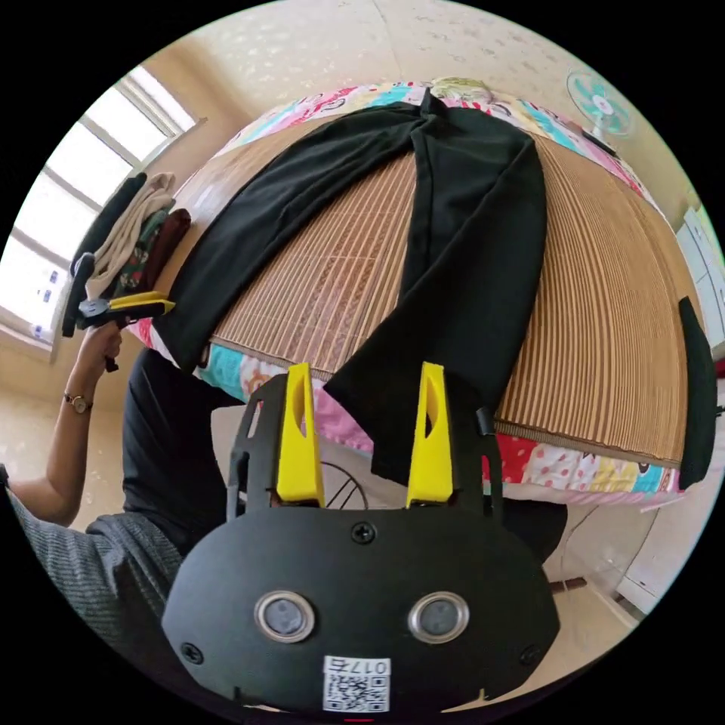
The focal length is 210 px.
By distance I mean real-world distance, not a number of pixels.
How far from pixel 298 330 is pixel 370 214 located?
176 mm

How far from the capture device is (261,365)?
0.220 metres

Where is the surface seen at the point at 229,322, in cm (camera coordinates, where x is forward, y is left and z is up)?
(24.4, 17.5, 6.3)

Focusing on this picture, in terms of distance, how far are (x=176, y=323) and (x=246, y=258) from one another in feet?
0.564

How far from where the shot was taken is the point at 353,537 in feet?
0.145

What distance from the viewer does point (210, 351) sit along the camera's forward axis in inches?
9.75

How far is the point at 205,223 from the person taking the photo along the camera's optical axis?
35.2cm

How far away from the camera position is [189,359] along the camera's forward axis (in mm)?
251

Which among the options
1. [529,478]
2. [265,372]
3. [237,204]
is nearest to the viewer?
[529,478]

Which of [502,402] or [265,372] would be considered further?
[265,372]

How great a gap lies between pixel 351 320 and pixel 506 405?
16.0cm

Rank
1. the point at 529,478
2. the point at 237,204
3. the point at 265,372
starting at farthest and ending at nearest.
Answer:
the point at 237,204
the point at 265,372
the point at 529,478

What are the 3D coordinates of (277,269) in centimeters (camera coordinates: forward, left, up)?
(24.4, 11.0, 13.0)

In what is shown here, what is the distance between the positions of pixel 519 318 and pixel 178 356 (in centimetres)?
43.9

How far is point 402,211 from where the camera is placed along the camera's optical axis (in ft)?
0.724

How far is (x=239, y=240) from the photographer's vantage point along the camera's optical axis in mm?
280

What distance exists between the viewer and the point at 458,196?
18.4 cm

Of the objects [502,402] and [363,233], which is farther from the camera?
[363,233]

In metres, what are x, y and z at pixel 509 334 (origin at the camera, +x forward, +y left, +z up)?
(0.148, -0.120, 0.029)

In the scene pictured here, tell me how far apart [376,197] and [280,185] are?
216 millimetres

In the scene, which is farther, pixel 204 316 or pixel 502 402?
pixel 204 316

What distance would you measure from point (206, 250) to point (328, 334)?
1.150 ft

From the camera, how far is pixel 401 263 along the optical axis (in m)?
0.203
